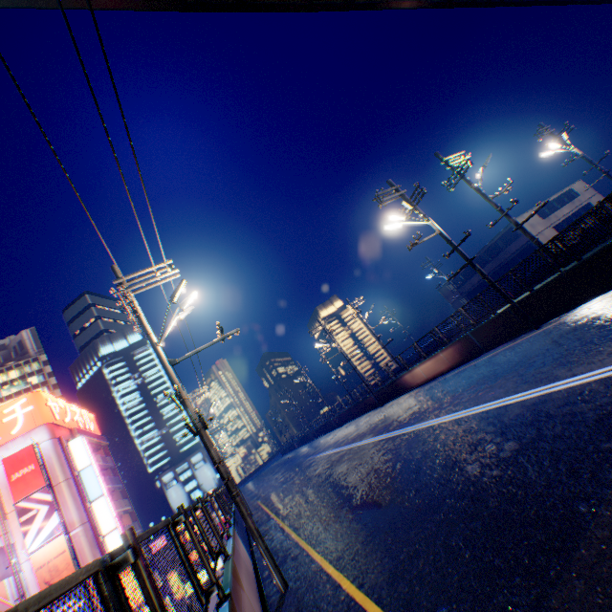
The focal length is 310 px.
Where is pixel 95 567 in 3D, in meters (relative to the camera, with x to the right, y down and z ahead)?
(-1.35, 1.68, 1.96)

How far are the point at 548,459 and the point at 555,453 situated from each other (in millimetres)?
140

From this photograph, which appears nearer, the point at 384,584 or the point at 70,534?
the point at 384,584

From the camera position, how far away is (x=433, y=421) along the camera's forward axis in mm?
10992

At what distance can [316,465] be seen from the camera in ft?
69.3

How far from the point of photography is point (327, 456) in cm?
2144

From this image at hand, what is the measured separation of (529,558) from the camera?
3.32 metres

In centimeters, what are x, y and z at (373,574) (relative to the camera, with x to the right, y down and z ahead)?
(111, 440, 502)

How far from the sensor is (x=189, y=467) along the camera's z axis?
7769 centimetres

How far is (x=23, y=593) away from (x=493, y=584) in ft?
127

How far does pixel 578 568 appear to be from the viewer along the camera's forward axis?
2877 mm

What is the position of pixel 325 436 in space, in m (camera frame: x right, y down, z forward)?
(2.56, 17.02, 39.91)

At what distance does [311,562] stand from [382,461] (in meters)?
4.54

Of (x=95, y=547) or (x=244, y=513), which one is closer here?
(x=244, y=513)

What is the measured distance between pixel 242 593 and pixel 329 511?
17.2 feet

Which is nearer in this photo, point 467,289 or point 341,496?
point 341,496

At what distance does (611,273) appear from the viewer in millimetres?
10688

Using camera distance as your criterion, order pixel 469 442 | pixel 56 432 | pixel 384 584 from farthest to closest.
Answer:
1. pixel 56 432
2. pixel 469 442
3. pixel 384 584

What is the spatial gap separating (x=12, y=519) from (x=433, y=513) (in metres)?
40.1

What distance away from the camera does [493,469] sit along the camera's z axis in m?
5.43

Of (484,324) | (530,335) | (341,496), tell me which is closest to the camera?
(341,496)

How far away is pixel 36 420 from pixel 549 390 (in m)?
43.0

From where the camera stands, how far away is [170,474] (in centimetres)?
7612
